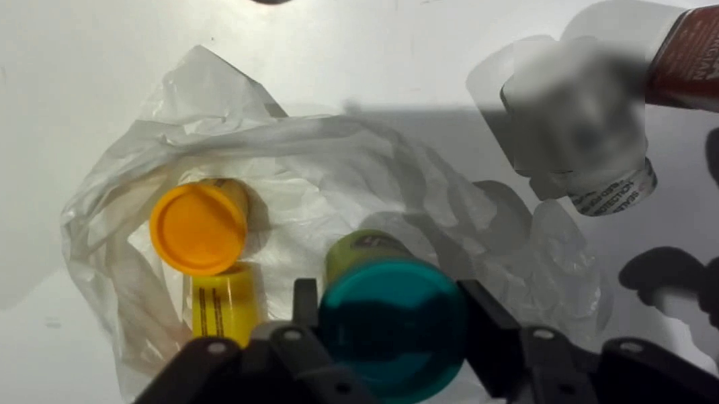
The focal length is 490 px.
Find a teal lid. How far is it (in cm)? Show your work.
Position in the image: (393, 305)
Endpoints: (342, 275), (455, 374)
Size in pixels = sqrt((455 - 342)^2 + (374 - 275)^2) = 150 px
Actual size: about 4.9 cm
Depth = focal length * actual size / size in pixels = 490 * 4.9 / 150 = 16.0 cm
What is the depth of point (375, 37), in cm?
27.0
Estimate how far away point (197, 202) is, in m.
0.256
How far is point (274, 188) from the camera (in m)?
0.295
